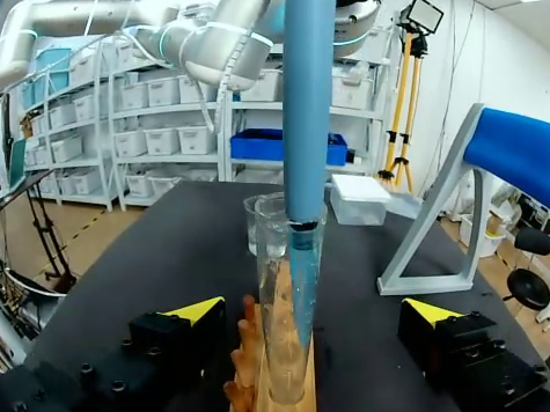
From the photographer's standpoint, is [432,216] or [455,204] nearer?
[432,216]

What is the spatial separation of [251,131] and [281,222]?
221.9 centimetres

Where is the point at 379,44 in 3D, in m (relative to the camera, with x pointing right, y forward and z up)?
(0.675, 1.333, 1.159)

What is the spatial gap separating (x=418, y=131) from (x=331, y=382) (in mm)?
2452

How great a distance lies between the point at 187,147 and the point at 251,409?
1.982m

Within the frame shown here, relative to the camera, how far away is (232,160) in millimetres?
1818

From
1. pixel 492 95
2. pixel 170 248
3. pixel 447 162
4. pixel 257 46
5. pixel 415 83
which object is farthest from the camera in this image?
pixel 492 95

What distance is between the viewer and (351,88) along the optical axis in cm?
145.9

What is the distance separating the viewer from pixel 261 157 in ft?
5.796

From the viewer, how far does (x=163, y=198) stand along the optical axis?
58.3 cm

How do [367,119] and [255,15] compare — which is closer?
[255,15]

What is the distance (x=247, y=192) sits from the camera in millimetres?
621

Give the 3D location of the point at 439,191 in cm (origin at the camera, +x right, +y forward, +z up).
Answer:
(18.3, 23.0, 1.8)

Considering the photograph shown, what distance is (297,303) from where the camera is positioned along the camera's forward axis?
7.3cm

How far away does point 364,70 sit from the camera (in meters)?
1.296

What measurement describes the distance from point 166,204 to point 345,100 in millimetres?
1410

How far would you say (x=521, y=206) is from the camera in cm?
177.8

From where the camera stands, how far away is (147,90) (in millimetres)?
1771

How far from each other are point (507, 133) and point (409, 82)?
2.182 metres

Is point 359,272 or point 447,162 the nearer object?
point 447,162

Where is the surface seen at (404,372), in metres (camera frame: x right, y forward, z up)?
(0.129, 0.186, -0.177)

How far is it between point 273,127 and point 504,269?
245.7 centimetres

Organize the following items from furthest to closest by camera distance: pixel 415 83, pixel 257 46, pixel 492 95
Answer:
pixel 492 95 > pixel 415 83 > pixel 257 46
